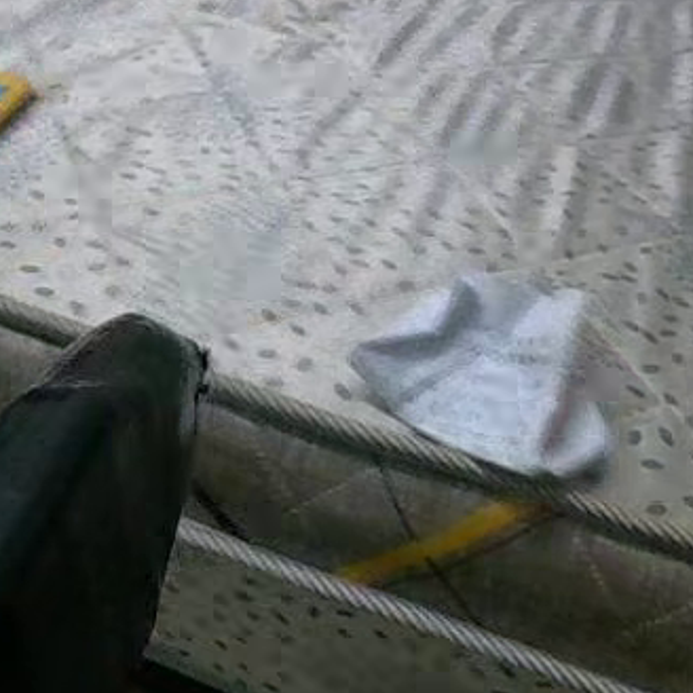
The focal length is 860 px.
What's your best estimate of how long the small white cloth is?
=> 119 millimeters
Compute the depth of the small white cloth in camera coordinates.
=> 358 millimeters
